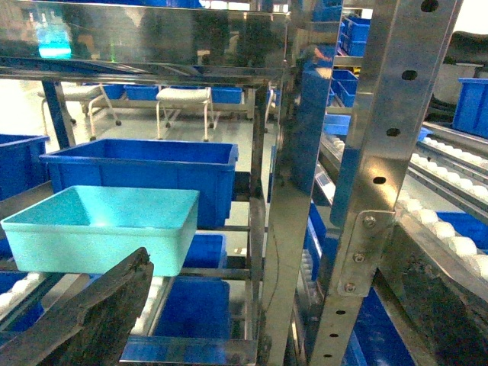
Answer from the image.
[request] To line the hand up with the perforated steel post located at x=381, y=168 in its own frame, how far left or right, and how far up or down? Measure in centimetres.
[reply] The alignment correction needed for the perforated steel post located at x=381, y=168 in gripper coordinates is 11.4 centimeters to the right and 6.0 centimeters down.
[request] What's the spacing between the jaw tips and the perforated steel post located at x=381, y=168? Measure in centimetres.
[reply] Around 22.9 centimeters to the perforated steel post located at x=381, y=168.
